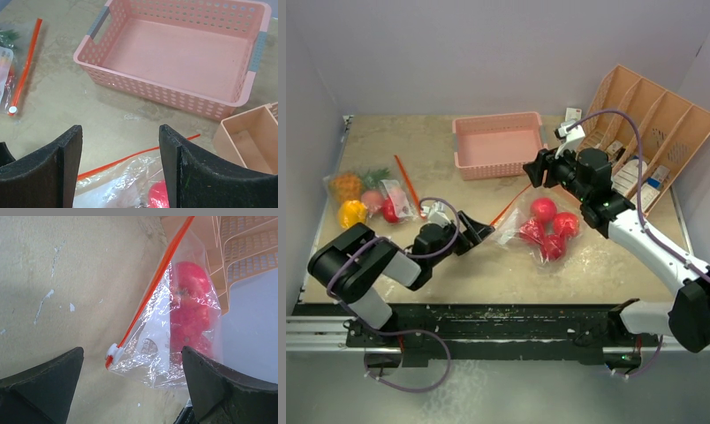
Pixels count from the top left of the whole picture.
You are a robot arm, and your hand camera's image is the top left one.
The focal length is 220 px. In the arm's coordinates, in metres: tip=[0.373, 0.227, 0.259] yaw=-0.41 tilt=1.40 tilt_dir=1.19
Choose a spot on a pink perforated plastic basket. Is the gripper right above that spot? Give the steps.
Pink perforated plastic basket: pixel (174, 94)
Spot straight below the gripper: (154, 186)
Offset right in the image ≈ 0.049 m
Offset up in the image ≈ 0.127 m
Image right, in the arm's axes = (cos(yaw), sin(yaw)) = (cos(-0.41), sin(-0.41)) = (0.917, -0.399)
Image up, in the arm's axes = (-sin(yaw), cos(yaw)) = (0.399, 0.917)
Move = offset right × image right + offset up × image up = 0.049 × (0.917, -0.399) + 0.127 × (0.399, 0.917) = (0.096, 0.097) m
Goal = tip + move = (0.373, 0.227) + (0.096, 0.097) = (0.469, 0.324) m
Distance to move = √(0.096² + 0.097²) = 0.136 m
Lined up (within 0.02 m)? 0.136 ≥ 0.02, so no
